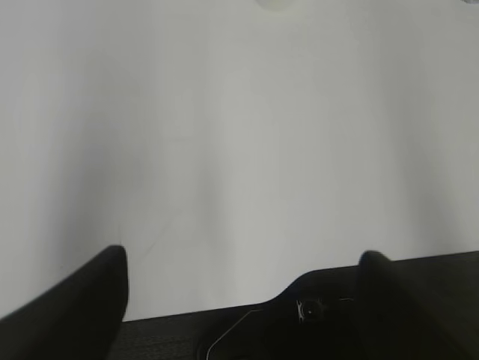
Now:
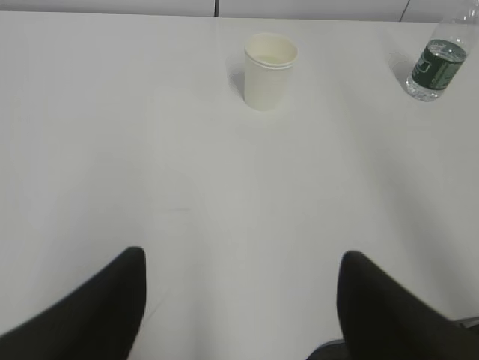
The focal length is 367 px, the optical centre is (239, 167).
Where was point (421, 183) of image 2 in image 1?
[431, 117]
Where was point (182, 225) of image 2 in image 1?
[179, 160]
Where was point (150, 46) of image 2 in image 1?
out of view
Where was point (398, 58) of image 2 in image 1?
out of view
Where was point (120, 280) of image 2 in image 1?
on the gripper
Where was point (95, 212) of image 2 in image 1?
[91, 143]
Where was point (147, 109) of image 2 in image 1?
[137, 11]
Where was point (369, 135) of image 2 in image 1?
[388, 53]
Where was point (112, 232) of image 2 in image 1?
[110, 166]
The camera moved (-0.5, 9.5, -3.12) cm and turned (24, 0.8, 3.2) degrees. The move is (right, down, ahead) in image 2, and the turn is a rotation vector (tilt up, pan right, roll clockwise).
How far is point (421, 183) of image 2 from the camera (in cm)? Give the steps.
Same point in image 1: (431, 117)
Lens distortion: small
With the camera's turn undone = (431, 117) rotated by (-24, -0.8, -3.2) degrees = (431, 263)
Shift in y = 263 - 183 = 80 px
Pixels from centre = 263 - 167 = 96 px
Depth = (focal length * move down - pixels from centre * move ahead) / shift = (367 * 9.5 - 96 * (-3.12)) / 80 = (3486.5 - (-299.52)) / 80 = 3786.02 / 80 = 47.3 cm
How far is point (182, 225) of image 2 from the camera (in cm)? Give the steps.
Same point in image 1: (179, 160)
Lens distortion: small
With the camera's turn undone = (179, 160) rotated by (-24, -0.8, -3.2) degrees = (172, 326)
Shift in y = 326 - 225 = 101 px
Pixels from centre = 326 - 167 = 159 px
Depth = (focal length * move down - pixels from centre * move ahead) / shift = (367 * 9.5 - 159 * (-3.12)) / 101 = (3486.5 - (-496.08)) / 101 = 3982.58 / 101 = 39.4 cm
